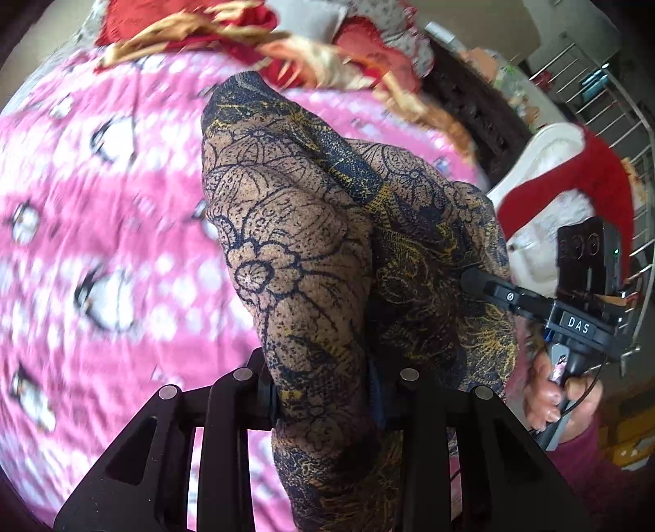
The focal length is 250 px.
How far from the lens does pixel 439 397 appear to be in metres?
0.07

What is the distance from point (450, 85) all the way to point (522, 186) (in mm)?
789

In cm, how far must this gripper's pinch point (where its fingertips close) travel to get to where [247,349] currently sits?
7.1

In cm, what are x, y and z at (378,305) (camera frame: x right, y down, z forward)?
(2.6, 1.8, 11.7)

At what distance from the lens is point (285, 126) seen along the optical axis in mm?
125

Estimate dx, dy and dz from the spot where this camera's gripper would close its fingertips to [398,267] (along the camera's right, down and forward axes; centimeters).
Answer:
(3.8, -3.5, -0.7)

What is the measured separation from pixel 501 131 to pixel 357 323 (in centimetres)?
121.9

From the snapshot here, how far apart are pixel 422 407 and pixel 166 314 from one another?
0.17 metres

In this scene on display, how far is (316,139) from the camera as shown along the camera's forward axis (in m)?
0.14

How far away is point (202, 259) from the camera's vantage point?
0.601 ft

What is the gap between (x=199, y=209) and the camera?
193 millimetres

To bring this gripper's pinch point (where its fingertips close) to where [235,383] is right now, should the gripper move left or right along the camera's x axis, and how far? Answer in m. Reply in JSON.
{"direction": "left", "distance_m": 0.029}

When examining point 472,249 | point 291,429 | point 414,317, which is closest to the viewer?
point 291,429

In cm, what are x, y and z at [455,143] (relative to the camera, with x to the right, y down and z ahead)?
(33.5, -32.0, 52.6)

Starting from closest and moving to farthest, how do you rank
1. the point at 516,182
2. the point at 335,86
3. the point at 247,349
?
the point at 247,349 < the point at 335,86 < the point at 516,182

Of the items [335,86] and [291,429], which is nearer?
[291,429]

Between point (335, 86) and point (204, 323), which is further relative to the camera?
point (335, 86)

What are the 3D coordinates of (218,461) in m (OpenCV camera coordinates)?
(-0.025, 0.046, 0.043)

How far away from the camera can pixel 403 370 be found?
0.267 ft

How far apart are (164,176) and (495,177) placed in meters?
1.19

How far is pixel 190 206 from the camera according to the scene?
18.8 cm

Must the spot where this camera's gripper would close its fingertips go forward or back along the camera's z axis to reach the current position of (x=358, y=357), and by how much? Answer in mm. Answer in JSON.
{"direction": "back", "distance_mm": 46}

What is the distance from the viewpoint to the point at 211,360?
6.18 inches

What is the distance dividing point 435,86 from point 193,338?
1.45 meters

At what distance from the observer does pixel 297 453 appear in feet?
0.23
